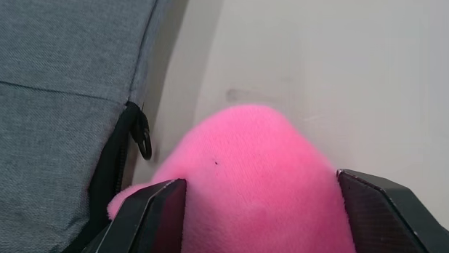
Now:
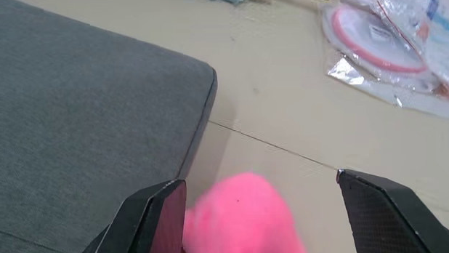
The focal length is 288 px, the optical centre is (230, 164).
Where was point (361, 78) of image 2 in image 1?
out of view
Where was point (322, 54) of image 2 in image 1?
out of view
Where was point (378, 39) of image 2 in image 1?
out of view
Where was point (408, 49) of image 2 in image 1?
out of view
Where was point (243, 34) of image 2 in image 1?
out of view
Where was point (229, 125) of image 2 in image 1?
out of view
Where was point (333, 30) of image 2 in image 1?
out of view
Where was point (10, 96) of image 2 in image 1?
out of view
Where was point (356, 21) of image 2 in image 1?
out of view
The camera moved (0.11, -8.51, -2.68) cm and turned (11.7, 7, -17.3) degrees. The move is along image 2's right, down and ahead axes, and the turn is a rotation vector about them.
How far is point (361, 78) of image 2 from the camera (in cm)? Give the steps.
Match in image 1: out of view, so can't triangulate
Estimated depth: about 42.1 cm
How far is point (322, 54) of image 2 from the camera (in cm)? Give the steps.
Match in image 1: out of view, so can't triangulate
Estimated depth: about 44.5 cm
